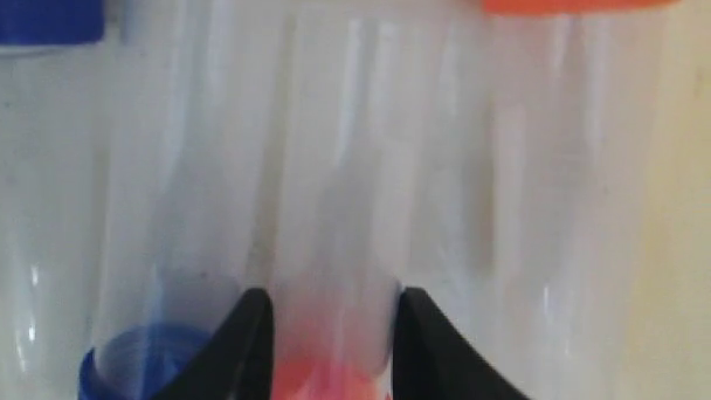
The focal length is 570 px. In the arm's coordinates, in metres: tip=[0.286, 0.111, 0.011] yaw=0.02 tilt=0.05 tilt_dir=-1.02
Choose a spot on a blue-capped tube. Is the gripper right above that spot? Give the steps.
Blue-capped tube: at (163, 275)
Where the gripper would land: (332, 333)
Error right in the picture ≈ -0.037 m
Error up in the picture ≈ 0.009 m
Picture right, in the arm's axes = (cos(yaw), sin(yaw)) = (cos(0.02), sin(0.02)) = (1.000, 0.020)
Picture up, in the arm's axes = (-sin(yaw), cos(yaw)) = (-0.020, 1.000)
Move = error right × picture right + error up × picture up = -0.037 × (1.000, 0.020) + 0.009 × (-0.020, 1.000) = (-0.037, 0.008) m
New position = tip + move = (0.286, 0.111) + (-0.037, 0.008) = (0.249, 0.119) m
Length of the move = √((-0.037)² + 0.008²) = 0.038 m
Lined up (within 0.02 m)? 0.038 ≥ 0.02, so no
